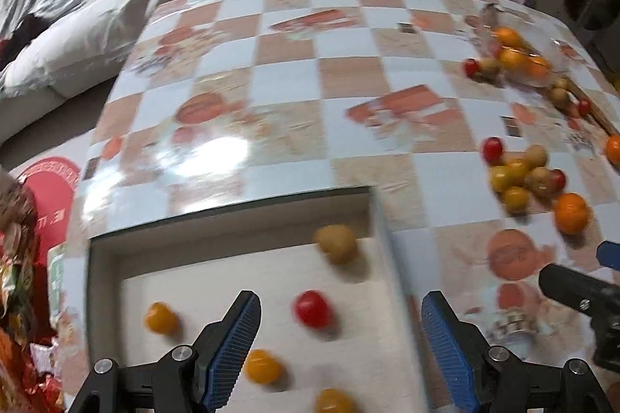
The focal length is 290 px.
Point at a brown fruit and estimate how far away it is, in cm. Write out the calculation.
Pixel: (336, 240)
Edge pixels: (327, 225), (350, 261)
Span in pixels = √((350 - 327)² + (261 - 225)²) = 43 px
Real span ≈ 2.6 cm
Distance from the camera = focal length · real span / span in pixels = 290 · 2.6 / 43 = 17.5 cm
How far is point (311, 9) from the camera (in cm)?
31.0
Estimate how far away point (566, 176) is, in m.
0.230
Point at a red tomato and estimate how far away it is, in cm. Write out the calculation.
Pixel: (313, 310)
Edge pixels: (301, 293), (323, 327)
Span in pixels = √((323 - 301)² + (327 - 293)²) = 40 px
Real span ≈ 2.3 cm
Distance from the camera = focal length · real span / span in pixels = 290 · 2.3 / 40 = 16.7 cm
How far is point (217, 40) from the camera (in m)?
0.283
